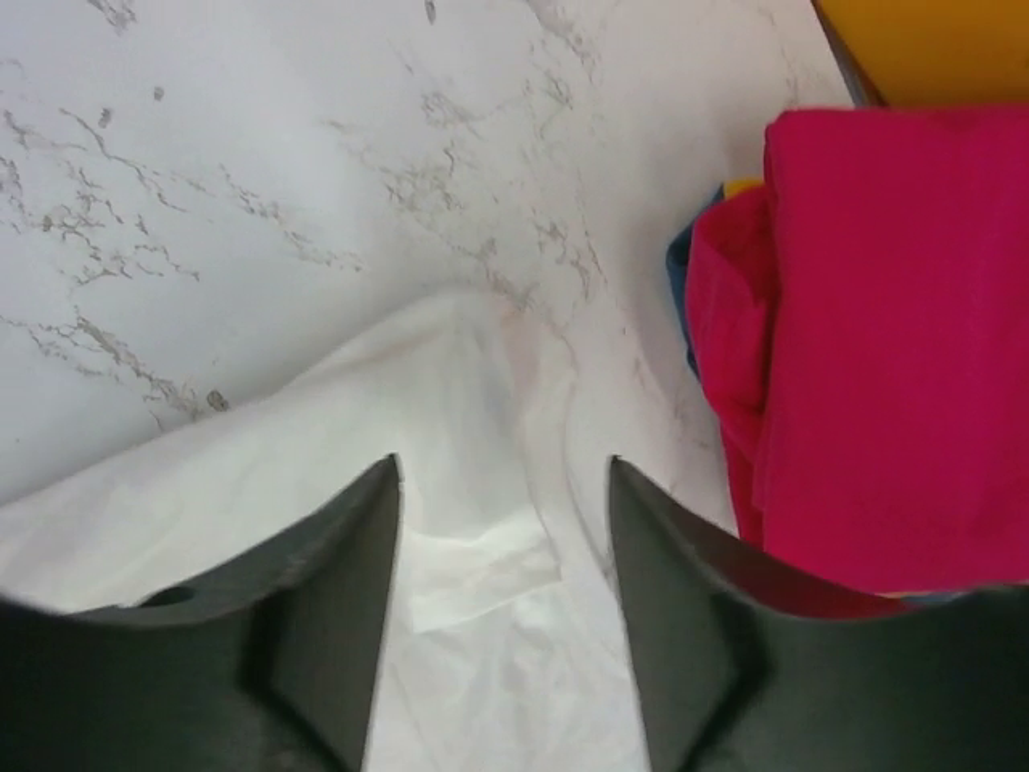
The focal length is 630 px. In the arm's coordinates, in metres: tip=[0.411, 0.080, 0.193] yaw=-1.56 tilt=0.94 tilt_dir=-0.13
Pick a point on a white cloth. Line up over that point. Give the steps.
White cloth: pixel (505, 676)
Spot straight below the gripper: (440, 448)
Error right in the picture ≈ 0.034 m
Error up in the picture ≈ -0.119 m
Picture right, in the arm's axes = (cos(yaw), sin(yaw)) = (cos(-1.56), sin(-1.56)) = (0.011, -1.000)
Picture up, in the arm's axes = (-sin(yaw), cos(yaw)) = (1.000, 0.011)
Move = error right × picture right + error up × picture up = 0.034 × (0.011, -1.000) + (-0.119) × (1.000, 0.011) = (-0.119, -0.035) m
Target = tip + move = (0.411, 0.080) + (-0.119, -0.035) = (0.292, 0.045) m
Length of the move = √((-0.119)² + (-0.035)²) = 0.124 m
Lined up to begin with (within 0.02 m)? 0.124 ≥ 0.02, so no
